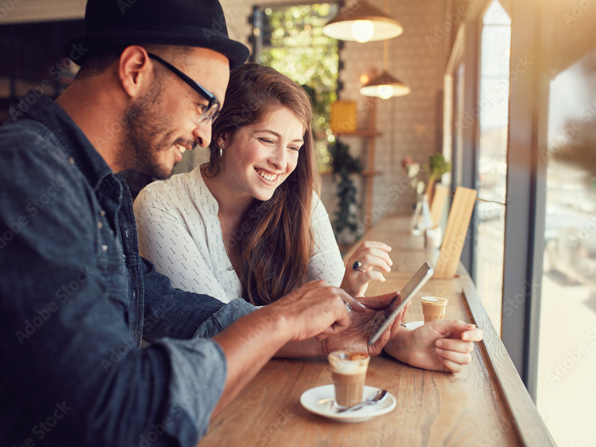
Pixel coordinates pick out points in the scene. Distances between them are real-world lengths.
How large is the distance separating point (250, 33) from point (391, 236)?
5047 millimetres

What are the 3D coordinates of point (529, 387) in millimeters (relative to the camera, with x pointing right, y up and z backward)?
(982, -695, -2089)

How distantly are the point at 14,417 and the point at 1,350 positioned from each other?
0.18 meters

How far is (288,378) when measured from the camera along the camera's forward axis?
1161mm

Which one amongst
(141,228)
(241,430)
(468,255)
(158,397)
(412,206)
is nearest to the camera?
(158,397)

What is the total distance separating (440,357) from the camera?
1.17 meters

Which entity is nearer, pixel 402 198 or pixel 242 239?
pixel 242 239

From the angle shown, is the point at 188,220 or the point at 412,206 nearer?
the point at 188,220

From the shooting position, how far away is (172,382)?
2.50 feet

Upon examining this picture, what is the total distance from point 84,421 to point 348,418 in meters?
0.44

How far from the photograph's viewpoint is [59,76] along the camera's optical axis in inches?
315

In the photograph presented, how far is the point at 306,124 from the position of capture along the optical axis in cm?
190

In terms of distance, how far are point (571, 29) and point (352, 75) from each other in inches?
230

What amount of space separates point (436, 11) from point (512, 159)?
5702mm

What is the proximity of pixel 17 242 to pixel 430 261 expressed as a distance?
250 cm

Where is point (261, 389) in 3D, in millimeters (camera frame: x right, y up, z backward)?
(-81, -365, -1098)

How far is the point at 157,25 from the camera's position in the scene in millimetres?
1007

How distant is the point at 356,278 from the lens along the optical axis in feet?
5.12

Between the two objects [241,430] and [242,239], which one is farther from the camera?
[242,239]

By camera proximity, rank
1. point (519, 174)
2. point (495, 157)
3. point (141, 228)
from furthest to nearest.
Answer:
point (495, 157) → point (519, 174) → point (141, 228)

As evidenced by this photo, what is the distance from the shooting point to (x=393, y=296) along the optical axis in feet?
4.07

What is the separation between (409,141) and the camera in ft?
23.7

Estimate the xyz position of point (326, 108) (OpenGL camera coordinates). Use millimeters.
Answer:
(422, 1710, -7430)
